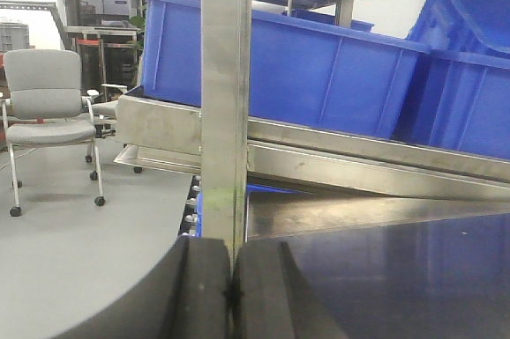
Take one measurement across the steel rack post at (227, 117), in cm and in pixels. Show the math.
True size: about 5.9 cm
Endpoints: (201, 117), (247, 117)
Size in the image = 247 - 201 = 46 px
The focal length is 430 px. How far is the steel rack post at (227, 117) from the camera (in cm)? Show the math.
Depth = focal length * true size / size in the image = 430 * 5.9 / 46 = 55.2 cm
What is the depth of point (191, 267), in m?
0.100
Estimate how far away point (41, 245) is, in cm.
205.3
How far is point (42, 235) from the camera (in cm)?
214.5
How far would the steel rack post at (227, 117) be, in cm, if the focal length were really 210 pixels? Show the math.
Depth = focal length * true size / size in the image = 210 * 5.9 / 46 = 26.9 cm
